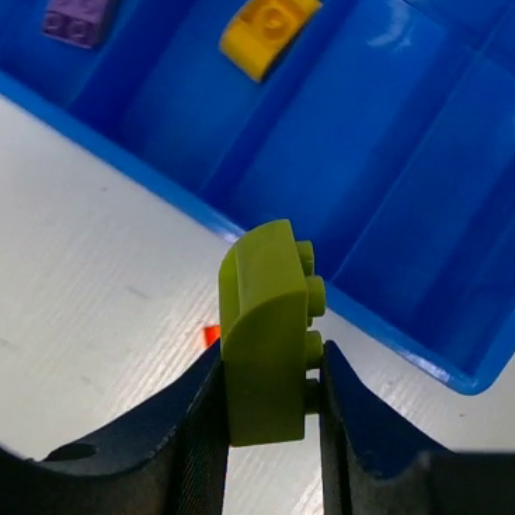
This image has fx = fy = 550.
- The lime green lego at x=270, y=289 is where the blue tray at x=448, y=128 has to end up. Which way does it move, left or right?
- Left.
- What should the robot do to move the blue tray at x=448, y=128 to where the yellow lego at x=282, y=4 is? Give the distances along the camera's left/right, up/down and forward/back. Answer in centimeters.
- Left: 10.4 centimetres / up: 6.7 centimetres / back: 2.3 centimetres.
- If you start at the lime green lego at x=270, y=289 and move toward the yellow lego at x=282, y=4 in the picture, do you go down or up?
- Up.
